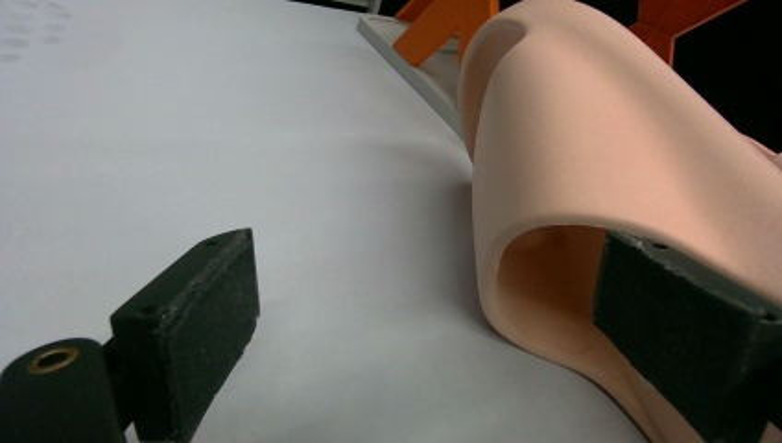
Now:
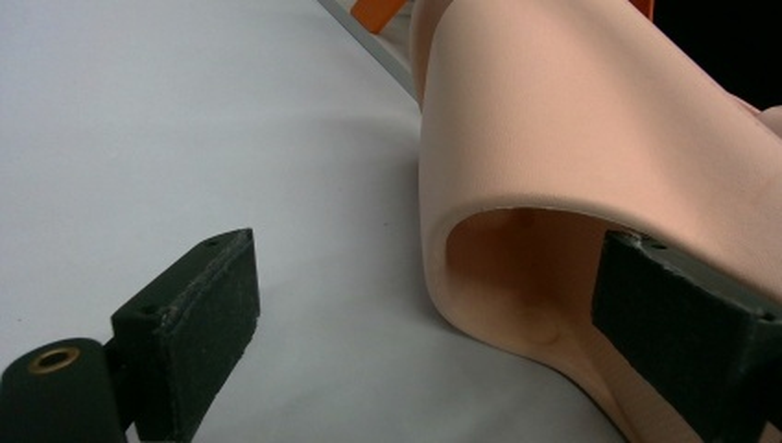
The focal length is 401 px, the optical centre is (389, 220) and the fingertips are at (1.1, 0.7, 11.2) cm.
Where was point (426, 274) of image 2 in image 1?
[477, 282]
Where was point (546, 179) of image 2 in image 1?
[596, 202]
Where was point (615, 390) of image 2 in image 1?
[640, 398]
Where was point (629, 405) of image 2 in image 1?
[654, 411]
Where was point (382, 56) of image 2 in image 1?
[421, 87]
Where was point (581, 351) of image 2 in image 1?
[610, 361]
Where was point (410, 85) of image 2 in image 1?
[449, 115]
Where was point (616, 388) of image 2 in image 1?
[642, 396]
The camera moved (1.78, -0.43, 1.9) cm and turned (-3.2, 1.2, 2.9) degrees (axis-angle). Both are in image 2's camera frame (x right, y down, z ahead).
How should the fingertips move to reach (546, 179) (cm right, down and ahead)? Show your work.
Match in image 1: (596, 202)
Lens distortion: small
With the camera's turn undone = (596, 202) rotated by (3.2, -1.2, -2.9) degrees = (585, 170)
Disparity in x = 585 - 546 = 39 px
Pixels from centre = 585 - 389 = 196 px
Depth = (focal length · move right - pixels from centre · move ahead) / disparity = (401 · 1.78 - 196 · 1.9) / 39 = (713.78 - 372.4) / 39 = 341.38 / 39 = 8.8 cm
Right of the camera = (x - centre x) · depth / focal length = (546 - 389) · 8.8 / 401 = 3.4 cm
Down from the camera = (y - centre y) · depth / focal length = (179 - 220) · 8.8 / 401 = -0.9 cm
Offset = (right, down, depth) - fingertips = (3.4, -0.9, 8.8) - (1.1, 0.7, 11.2) = (2.3, -1.6, -2.4) cm
Would closing now pinch that exact spot? no
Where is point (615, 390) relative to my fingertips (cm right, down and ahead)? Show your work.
Match in image 1: (640, 398)
Lens distortion: small
With the camera's turn undone = (640, 398) rotated by (3.2, -1.2, -2.9) degrees = (631, 358)
Disparity in y = 358 - 390 = -32 px
Pixels from centre = 358 - 220 = 138 px
Depth = (focal length · move down - pixels from centre · move ahead) / disparity = (401 · (-0.43) - 138 · 1.9) / (-32) = (-172.43 - 262.2) / (-32) = -434.63 / (-32) = 13.6 cm
Right of the camera = (x - centre x) · depth / focal length = (615 - 389) · 13.6 / 401 = 7.7 cm
Down from the camera = (y - centre y) · depth / focal length = (390 - 220) · 13.6 / 401 = 5.8 cm
Offset = (right, down, depth) - fingertips = (7.7, 5.8, 13.6) - (1.1, 0.7, 11.2) = (6.6, 5.1, 2.4) cm
Would closing now pinch that exact spot? no
